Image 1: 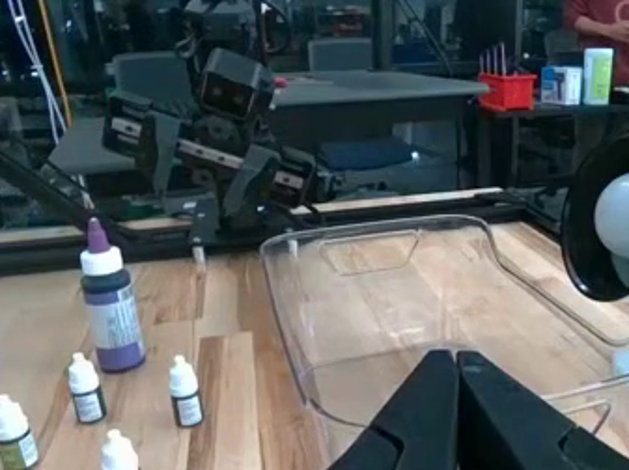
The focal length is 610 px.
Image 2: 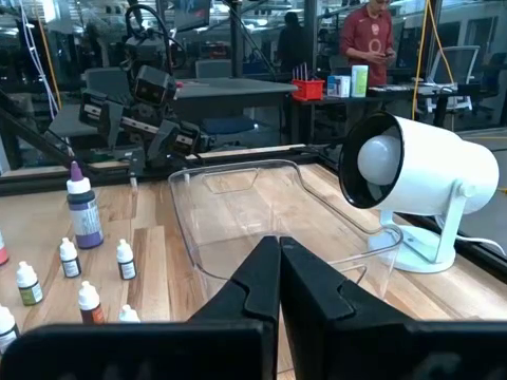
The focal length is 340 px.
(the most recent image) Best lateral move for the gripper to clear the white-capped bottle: right.
